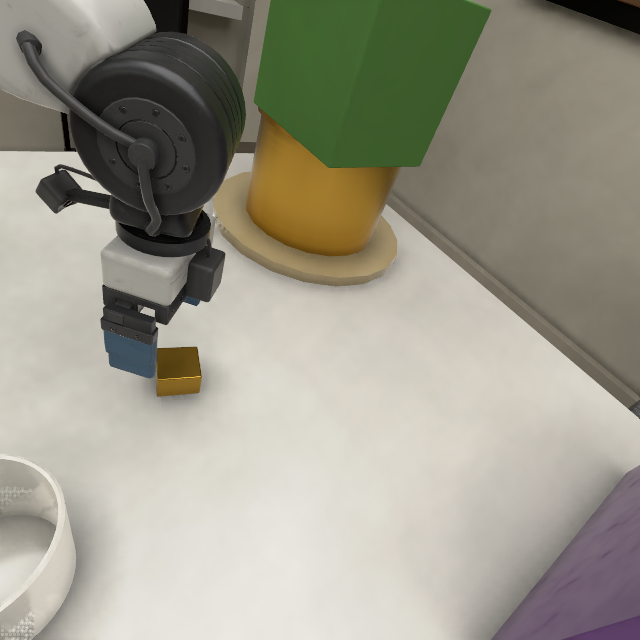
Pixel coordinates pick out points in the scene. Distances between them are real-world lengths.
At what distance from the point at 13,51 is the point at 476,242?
242.2 cm

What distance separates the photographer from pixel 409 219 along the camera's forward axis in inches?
103.76

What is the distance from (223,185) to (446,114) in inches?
77.77

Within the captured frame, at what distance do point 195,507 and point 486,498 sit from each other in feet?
1.11

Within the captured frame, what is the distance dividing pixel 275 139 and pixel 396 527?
1.860 ft

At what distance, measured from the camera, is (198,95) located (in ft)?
0.74

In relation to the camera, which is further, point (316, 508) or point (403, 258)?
point (403, 258)

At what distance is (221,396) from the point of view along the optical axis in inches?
19.72

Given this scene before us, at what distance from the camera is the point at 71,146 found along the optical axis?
2170 millimetres

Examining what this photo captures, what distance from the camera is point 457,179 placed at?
2.38 metres

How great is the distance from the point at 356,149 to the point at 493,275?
2.03 m

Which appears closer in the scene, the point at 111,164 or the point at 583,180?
the point at 111,164

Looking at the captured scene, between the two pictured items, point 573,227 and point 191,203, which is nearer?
point 191,203

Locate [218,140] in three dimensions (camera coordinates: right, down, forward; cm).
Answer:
(-5.8, -10.3, 24.0)

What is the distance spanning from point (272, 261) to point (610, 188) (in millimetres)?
1818

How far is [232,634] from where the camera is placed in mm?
342

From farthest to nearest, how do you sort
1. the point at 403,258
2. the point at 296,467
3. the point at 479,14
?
the point at 403,258 > the point at 479,14 > the point at 296,467

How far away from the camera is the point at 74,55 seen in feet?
0.70

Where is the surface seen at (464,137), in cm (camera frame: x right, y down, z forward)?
(79.5, -100.4, 228.9)

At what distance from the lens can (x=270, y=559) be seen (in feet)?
1.28

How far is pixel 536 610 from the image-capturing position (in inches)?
14.64

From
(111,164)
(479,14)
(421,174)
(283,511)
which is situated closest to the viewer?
(111,164)

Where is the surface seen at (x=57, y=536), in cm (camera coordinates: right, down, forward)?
(-17.1, 14.1, 27.1)
